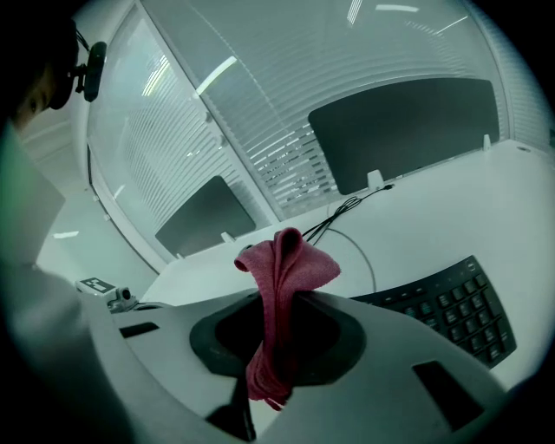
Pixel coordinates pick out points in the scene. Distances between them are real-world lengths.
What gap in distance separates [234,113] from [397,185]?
0.513 meters

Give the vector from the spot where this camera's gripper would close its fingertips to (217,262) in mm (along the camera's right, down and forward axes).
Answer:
(-236, 100, 358)

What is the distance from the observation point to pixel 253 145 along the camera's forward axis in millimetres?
363

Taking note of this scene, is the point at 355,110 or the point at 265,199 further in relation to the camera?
the point at 265,199

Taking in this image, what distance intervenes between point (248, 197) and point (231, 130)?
22.9 centimetres

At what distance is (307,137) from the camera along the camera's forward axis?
0.322m

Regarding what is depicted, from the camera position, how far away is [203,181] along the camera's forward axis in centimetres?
46.9

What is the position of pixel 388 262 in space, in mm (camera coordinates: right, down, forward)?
(165, 61, 162)

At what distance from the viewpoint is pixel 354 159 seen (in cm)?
29.1

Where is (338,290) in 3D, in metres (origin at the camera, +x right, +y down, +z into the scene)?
(0.089, 0.103, 0.177)

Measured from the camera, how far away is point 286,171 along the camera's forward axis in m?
0.387

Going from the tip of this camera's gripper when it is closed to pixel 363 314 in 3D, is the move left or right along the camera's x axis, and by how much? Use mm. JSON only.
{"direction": "right", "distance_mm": 52}

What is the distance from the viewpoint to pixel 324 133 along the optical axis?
27.2cm

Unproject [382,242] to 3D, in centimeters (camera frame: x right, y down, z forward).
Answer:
(18.0, 3.4, 19.4)

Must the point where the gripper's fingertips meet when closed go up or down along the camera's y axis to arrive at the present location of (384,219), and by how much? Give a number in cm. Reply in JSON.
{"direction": "up", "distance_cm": 5.9}

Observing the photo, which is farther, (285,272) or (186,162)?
(186,162)

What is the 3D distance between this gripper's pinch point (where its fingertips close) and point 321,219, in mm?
281

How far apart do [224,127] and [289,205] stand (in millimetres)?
330

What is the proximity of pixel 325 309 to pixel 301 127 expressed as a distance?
0.398 metres

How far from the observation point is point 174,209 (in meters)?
0.587

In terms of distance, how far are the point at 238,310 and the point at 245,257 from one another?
4.7 centimetres

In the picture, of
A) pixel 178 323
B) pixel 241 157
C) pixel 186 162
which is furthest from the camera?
pixel 186 162

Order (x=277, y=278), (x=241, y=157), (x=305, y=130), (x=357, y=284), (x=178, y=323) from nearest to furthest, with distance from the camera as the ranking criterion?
(x=178, y=323) → (x=277, y=278) → (x=357, y=284) → (x=305, y=130) → (x=241, y=157)

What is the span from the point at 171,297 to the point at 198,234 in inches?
12.42

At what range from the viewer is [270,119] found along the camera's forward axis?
31.3cm

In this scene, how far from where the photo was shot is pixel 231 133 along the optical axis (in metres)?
0.351

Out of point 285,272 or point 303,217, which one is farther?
point 303,217
